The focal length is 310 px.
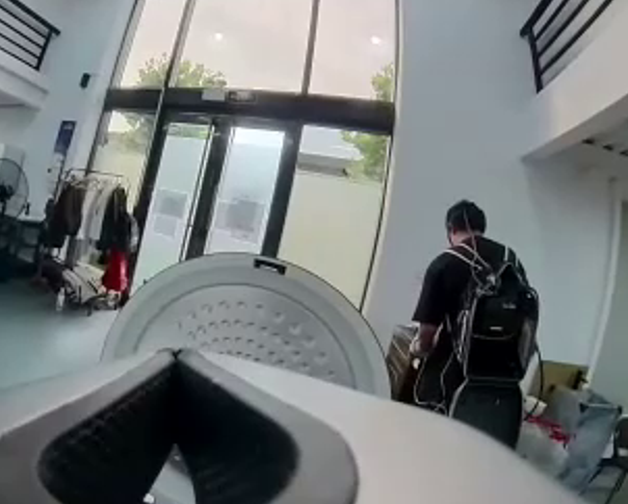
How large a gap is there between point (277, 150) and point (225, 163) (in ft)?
1.833

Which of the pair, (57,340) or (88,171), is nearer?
(57,340)

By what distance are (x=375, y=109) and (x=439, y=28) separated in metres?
1.070

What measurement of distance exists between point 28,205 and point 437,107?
15.484 ft

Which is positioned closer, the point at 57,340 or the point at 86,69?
the point at 57,340

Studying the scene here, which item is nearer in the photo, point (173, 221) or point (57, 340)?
point (57, 340)

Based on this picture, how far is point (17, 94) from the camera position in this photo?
7.872 ft

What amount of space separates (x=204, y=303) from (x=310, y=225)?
282.5 cm

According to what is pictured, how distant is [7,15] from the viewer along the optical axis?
6.258 feet

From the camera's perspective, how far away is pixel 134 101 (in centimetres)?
305.3

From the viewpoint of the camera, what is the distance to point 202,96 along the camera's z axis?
305.3cm

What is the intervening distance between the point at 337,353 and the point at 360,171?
9.669 feet

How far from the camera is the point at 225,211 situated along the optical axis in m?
3.118

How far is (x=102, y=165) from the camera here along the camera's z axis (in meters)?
3.120

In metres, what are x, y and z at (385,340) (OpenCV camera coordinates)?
(0.614, 0.732, 2.802)

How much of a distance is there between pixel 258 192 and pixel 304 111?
0.941m

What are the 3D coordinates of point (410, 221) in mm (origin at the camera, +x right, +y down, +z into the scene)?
(817, -237, 2804)

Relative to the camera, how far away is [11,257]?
253.3 cm

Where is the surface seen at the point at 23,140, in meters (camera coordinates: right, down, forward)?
(-3.775, -1.439, 2.790)

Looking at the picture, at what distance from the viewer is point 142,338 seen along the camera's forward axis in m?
0.276

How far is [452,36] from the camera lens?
2771 millimetres
